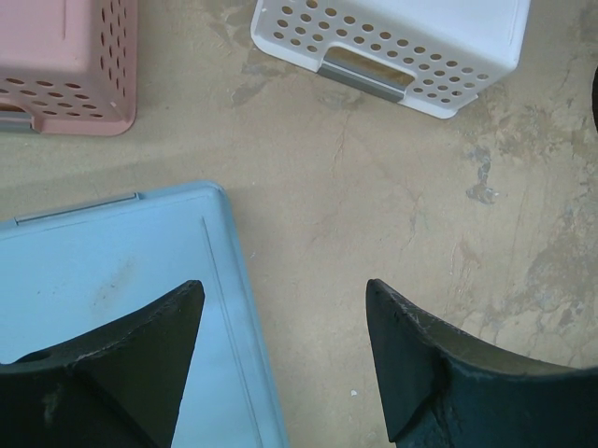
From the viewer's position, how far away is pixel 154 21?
28.6 cm

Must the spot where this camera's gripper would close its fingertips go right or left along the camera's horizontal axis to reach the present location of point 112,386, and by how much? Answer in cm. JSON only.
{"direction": "left", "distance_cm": 3.2}

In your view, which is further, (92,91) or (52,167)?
(52,167)

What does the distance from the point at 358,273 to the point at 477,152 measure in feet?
0.570

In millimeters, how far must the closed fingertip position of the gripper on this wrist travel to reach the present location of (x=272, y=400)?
112

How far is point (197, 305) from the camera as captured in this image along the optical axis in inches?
5.56

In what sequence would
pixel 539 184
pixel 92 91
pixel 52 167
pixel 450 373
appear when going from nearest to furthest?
pixel 450 373
pixel 92 91
pixel 52 167
pixel 539 184

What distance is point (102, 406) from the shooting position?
0.238 feet

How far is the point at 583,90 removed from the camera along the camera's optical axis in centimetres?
39.7

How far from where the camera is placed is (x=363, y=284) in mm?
326

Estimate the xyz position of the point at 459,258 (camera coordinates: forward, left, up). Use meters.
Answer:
(0.352, -0.151, -0.030)

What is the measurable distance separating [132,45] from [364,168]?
21.0 cm

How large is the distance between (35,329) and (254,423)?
0.132 meters

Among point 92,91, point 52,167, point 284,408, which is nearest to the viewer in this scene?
point 92,91

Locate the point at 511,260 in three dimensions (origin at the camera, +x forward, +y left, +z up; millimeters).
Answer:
(368, -212, -34)

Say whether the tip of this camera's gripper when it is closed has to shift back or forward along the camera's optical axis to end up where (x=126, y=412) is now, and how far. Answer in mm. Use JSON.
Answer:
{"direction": "back", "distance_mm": 66}

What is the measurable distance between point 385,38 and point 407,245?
176mm

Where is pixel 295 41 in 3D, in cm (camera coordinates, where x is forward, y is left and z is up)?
(30.2, 0.7, 15.5)

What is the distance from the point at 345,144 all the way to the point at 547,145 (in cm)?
23.0

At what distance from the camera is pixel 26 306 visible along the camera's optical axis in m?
0.188

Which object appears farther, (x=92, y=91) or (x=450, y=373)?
(x=92, y=91)

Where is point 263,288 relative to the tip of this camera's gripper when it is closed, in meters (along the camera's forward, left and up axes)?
(0.156, 0.025, -0.027)

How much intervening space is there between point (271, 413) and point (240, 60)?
26.9 cm

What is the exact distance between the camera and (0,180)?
258 millimetres

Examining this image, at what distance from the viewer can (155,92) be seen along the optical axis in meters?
0.285

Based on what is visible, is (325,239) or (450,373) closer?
(450,373)

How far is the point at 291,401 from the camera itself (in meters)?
0.308
